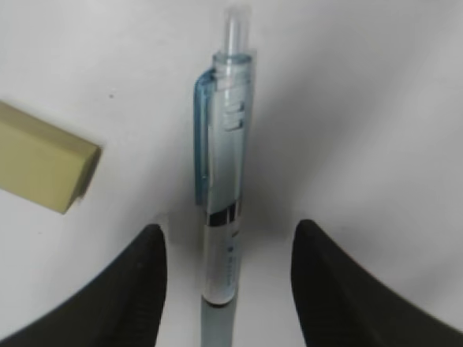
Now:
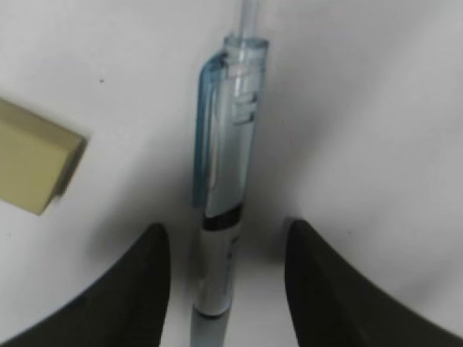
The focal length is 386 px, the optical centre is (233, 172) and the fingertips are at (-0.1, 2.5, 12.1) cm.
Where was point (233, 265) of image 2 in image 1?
[239, 257]
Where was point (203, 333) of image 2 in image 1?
[211, 320]
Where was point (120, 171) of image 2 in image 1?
[132, 175]
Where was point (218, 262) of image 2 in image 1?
[219, 255]
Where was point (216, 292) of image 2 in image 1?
[220, 283]
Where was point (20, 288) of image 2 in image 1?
[51, 277]
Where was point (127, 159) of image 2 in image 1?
[138, 164]
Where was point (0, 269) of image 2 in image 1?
[33, 261]
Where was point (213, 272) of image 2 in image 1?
[216, 265]
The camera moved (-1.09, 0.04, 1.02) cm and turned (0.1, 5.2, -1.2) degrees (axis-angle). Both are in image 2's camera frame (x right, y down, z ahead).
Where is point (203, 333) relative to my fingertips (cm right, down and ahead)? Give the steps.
Same point in image 1: (211, 320)
Lens distortion: small
Corrected for the turn = (211, 320) rotated by (-0.1, -5.2, 1.2) degrees = (172, 321)
Parallax in x = 172 - 203 = -31 px
Pixels from centre = 172 - 233 = -61 px
Depth = (focal length * move right - pixels from centre * move ahead) / parallax = (386 * (-1.09) - (-61) * 1.02) / (-31) = (-420.74 - (-62.22)) / (-31) = -358.52 / (-31) = 11.6 cm
Right of the camera = (x - centre x) * depth / focal length = (203 - 233) * 11.6 / 386 = -0.9 cm
Down from the camera = (y - centre y) * depth / focal length = (333 - 172) * 11.6 / 386 = 4.8 cm
Offset = (right, down, depth) - fingertips = (-0.9, 4.8, 11.6) - (-0.1, 2.5, 12.1) = (-0.8, 2.3, -0.5) cm
Is that point where the fingertips would close? no
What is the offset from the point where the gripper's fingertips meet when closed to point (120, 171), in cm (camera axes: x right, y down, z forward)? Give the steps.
Same point in image 1: (132, 175)
Lens distortion: small
Corrected for the turn = (132, 175) rotated by (-0.1, -5.2, 1.2) degrees = (94, 173)
Parallax in x = 94 - 120 = -26 px
Pixels from centre = 94 - 233 = -139 px
Depth = (focal length * move right - pixels from centre * move ahead) / parallax = (386 * (-1.09) - (-139) * 1.02) / (-26) = (-420.74 - (-141.78)) / (-26) = -278.96 / (-26) = 10.7 cm
Right of the camera = (x - centre x) * depth / focal length = (120 - 233) * 10.7 / 386 = -3.1 cm
Down from the camera = (y - centre y) * depth / focal length = (171 - 172) * 10.7 / 386 = 0.0 cm
Offset = (right, down, depth) - fingertips = (-3.1, 0.0, 10.7) - (-0.1, 2.5, 12.1) = (-3.0, -2.5, -1.4) cm
Is that point where the fingertips would close? no
